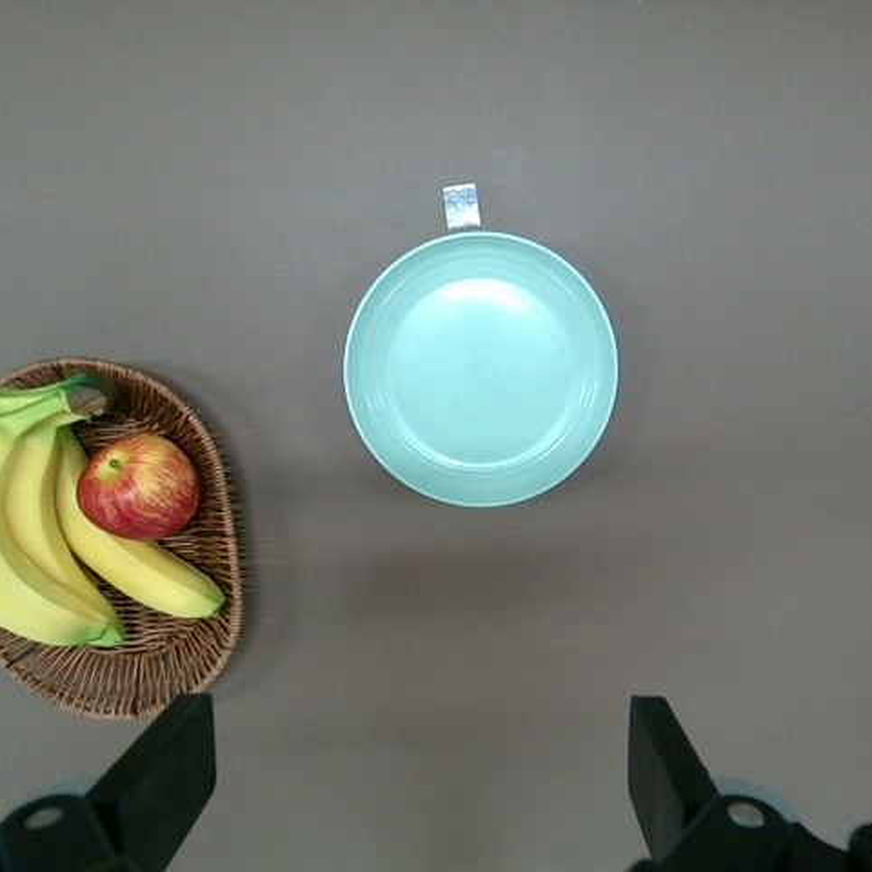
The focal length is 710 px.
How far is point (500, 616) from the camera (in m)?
0.56
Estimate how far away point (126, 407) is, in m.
0.53
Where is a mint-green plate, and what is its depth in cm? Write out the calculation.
Pixel: (482, 349)
Endpoints: (480, 231), (480, 505)
Size in the image = 505 − 231 = 274 px
Real size ≈ 19.8 cm
Distance from the camera = focal length × real size / size in the image = 710 × 19.8 / 274 = 51.3 cm
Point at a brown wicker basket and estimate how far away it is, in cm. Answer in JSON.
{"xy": [166, 658], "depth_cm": 56.1}
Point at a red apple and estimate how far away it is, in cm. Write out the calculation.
Pixel: (138, 489)
Endpoints: (100, 450), (179, 528)
Size in the image = √((179 − 100)² + (528 − 450)²) = 111 px
Real size ≈ 7.6 cm
Distance from the camera = focal length × real size / size in the image = 710 × 7.6 / 111 = 48.6 cm
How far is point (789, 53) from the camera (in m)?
0.49
